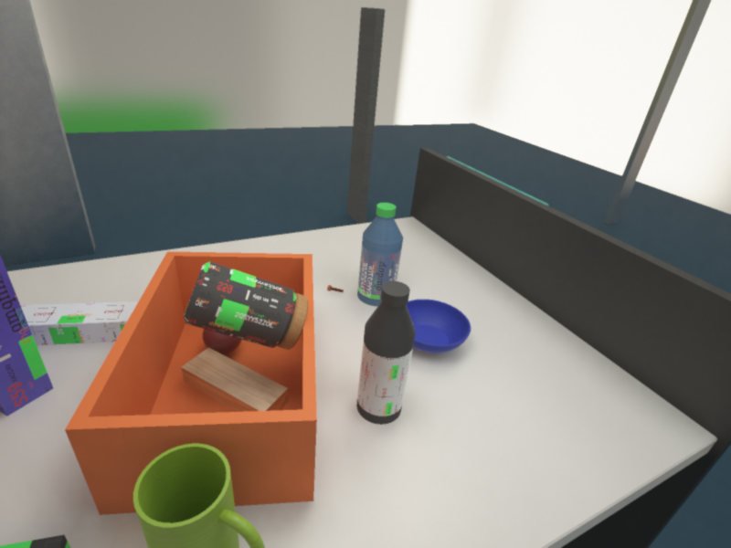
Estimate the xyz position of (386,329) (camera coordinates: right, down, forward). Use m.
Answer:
(0.023, 0.059, 0.457)

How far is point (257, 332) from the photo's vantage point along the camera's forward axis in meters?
0.46

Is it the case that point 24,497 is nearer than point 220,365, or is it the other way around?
point 24,497

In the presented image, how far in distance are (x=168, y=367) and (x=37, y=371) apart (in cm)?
13.9

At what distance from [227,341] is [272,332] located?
133 mm

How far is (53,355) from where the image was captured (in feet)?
1.88

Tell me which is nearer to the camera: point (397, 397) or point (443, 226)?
point (397, 397)

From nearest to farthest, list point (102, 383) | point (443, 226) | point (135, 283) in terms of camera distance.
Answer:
point (102, 383) → point (135, 283) → point (443, 226)

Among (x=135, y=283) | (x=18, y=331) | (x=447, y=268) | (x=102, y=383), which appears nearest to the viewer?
(x=102, y=383)

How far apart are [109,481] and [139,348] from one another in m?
0.14

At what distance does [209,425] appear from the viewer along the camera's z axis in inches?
14.15

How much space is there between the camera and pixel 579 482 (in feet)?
1.56

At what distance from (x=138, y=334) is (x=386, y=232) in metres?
0.37

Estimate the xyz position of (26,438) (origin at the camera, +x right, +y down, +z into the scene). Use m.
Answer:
(-0.367, 0.179, 0.466)

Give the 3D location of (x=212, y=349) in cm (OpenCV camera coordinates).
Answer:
(-20.3, 10.0, 57.1)

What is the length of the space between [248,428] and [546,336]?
0.52m

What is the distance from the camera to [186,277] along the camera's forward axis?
1.994 feet

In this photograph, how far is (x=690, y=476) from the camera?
0.59 m

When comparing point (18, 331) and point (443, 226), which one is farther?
point (443, 226)

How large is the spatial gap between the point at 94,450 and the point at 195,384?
180mm

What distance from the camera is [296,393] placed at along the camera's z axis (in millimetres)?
550

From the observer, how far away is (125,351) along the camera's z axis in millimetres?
430

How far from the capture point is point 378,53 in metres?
2.41
